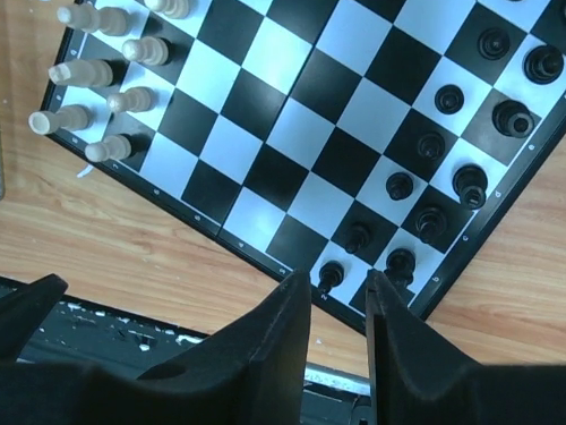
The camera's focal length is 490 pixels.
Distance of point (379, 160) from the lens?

Maybe 278 mm.

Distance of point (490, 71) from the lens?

Maybe 245 mm.

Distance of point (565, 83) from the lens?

Maybe 234 mm.

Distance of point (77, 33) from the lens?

Maybe 318 mm.

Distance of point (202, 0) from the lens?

Maybe 286 mm.

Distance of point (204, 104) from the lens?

Maybe 304 mm.

